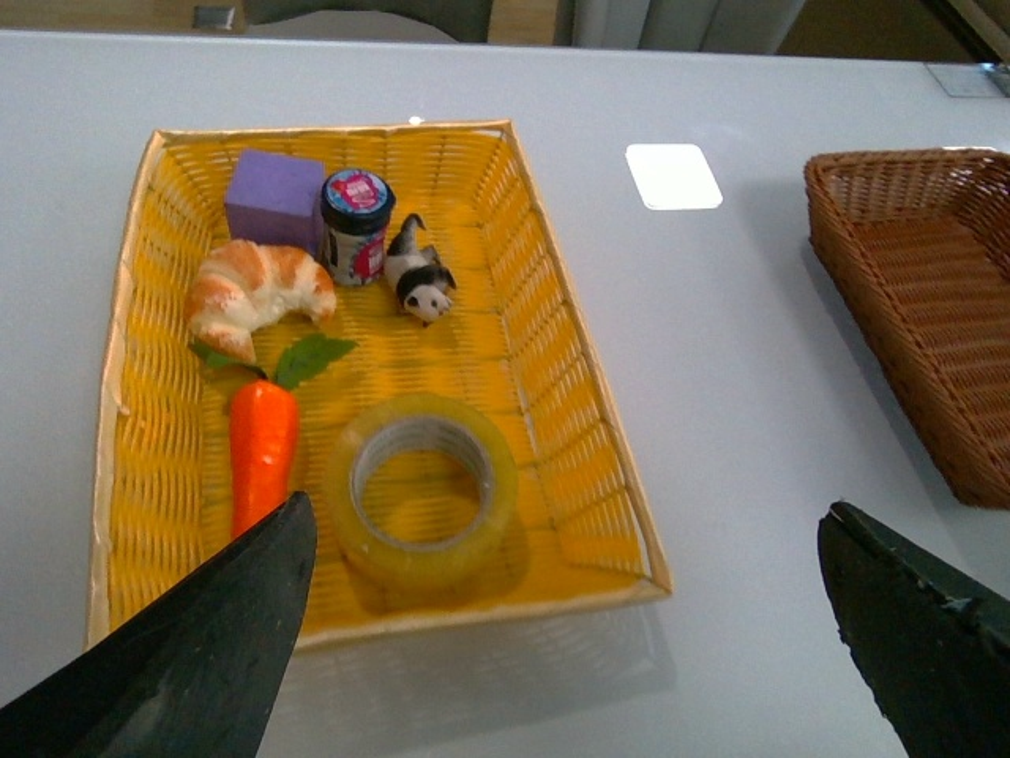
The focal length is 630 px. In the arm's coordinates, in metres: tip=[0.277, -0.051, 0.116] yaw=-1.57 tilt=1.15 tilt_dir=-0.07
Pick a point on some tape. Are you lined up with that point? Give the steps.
Tape: pixel (412, 422)
Where the gripper would land, going straight down: (420, 739)
Offset right in the image ≈ -0.023 m
Offset up in the image ≈ 0.159 m
Image right, in the arm's axes = (cos(yaw), sin(yaw)) = (cos(-1.57), sin(-1.57)) = (0.001, -1.000)
Image up, in the arm's axes = (-sin(yaw), cos(yaw)) = (1.000, 0.001)
Move = offset right * image right + offset up * image up = -0.023 * (0.001, -1.000) + 0.159 * (1.000, 0.001) = (0.159, 0.023) m
Goal = tip + move = (0.277, -0.051) + (0.159, 0.023) = (0.436, -0.028) m
Length of the move = sqrt(0.159^2 + 0.023^2) = 0.161 m
Lined up (within 0.02 m)? 0.161 >= 0.02, so no
